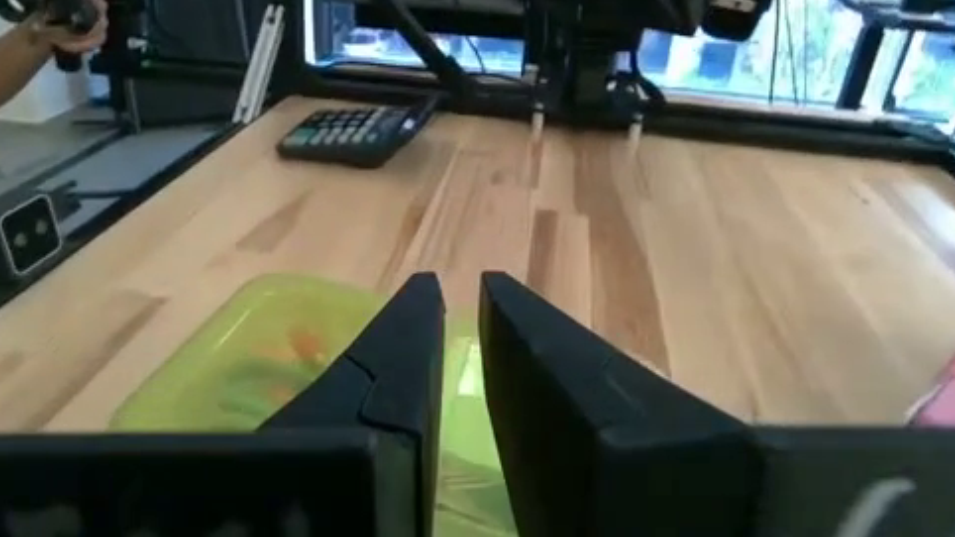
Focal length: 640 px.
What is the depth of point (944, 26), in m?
2.202
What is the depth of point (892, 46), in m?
2.714
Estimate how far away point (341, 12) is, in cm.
81.6
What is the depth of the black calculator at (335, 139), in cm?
61.7
